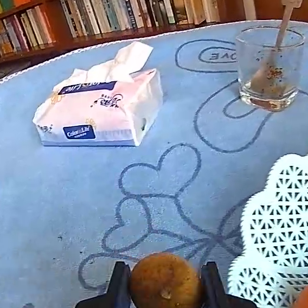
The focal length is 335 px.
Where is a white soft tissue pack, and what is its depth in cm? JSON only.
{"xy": [98, 111], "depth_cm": 31.6}
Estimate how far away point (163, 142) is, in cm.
32.1
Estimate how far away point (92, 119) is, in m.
0.322
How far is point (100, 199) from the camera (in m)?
0.287
